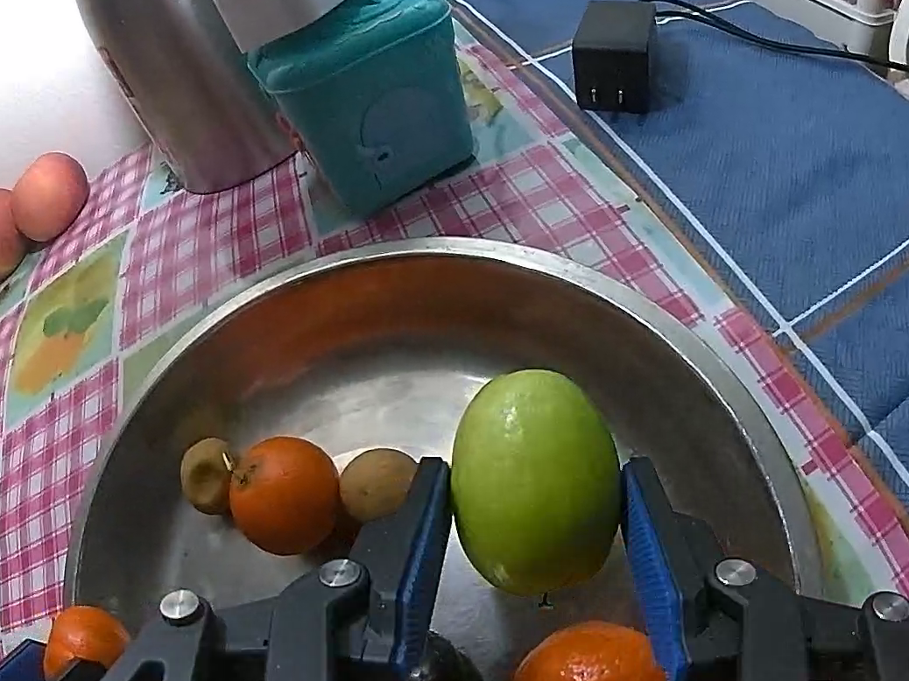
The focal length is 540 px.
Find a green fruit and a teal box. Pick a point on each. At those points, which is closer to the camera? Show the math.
Green fruit: pixel (534, 469), depth ≈ 10.2 cm
Teal box: pixel (364, 82), depth ≈ 17.9 cm
Comparison: 10.2 < 17.9
Closer to the camera: green fruit
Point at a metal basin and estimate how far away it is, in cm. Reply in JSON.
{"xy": [369, 347], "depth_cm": 18.0}
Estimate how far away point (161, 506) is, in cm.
15.4
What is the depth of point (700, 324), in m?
0.177
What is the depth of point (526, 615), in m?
0.135
